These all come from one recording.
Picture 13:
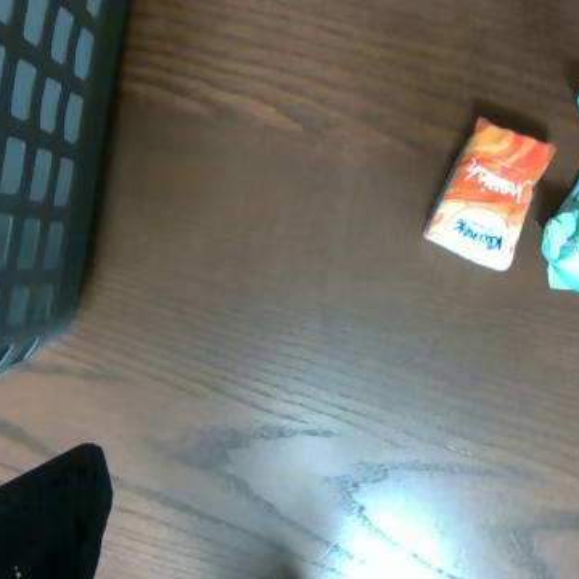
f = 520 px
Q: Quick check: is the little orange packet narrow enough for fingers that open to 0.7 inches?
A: nope
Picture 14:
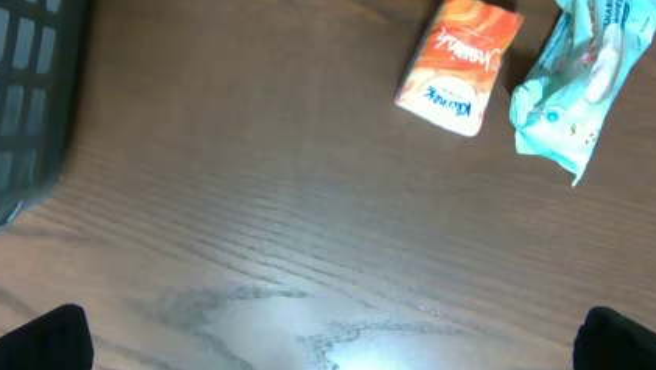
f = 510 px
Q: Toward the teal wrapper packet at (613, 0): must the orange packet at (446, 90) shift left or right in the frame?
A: right
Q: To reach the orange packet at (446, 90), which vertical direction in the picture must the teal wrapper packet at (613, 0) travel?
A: down
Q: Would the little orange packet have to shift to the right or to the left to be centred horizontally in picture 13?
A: left
